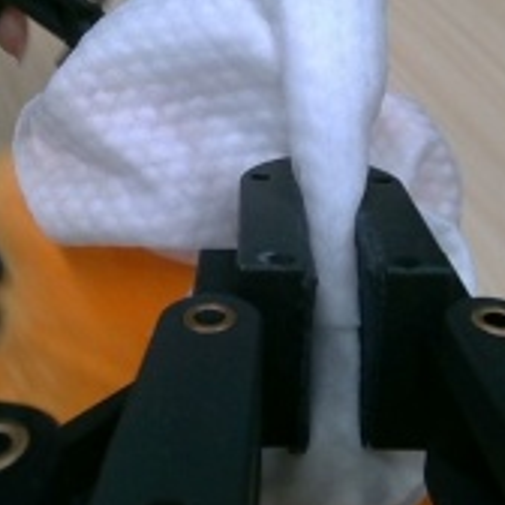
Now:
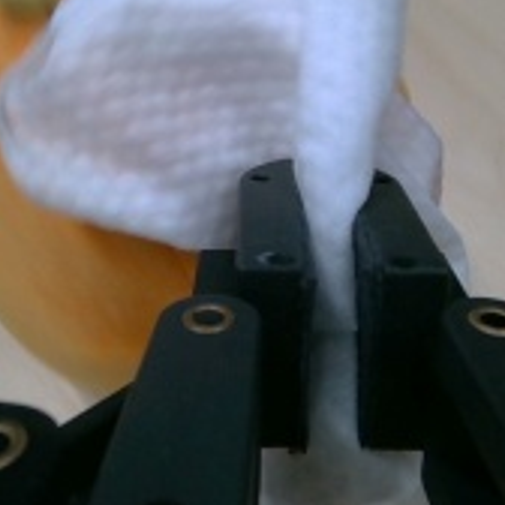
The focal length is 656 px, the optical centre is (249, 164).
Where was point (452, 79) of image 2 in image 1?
hidden
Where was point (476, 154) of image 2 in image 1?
hidden
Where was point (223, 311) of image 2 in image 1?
on the gripper
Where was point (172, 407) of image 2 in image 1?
on the gripper
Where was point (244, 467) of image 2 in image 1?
on the gripper
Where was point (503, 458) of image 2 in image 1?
on the gripper
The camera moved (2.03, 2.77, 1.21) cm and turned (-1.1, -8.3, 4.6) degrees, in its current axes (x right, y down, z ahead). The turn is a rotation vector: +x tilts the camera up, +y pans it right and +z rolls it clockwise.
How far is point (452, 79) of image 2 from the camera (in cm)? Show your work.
In image 1: hidden, so can't triangulate
Depth ≈ 26.0 cm
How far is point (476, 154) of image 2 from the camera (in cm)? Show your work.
In image 1: hidden, so can't triangulate
Depth ≈ 23.6 cm
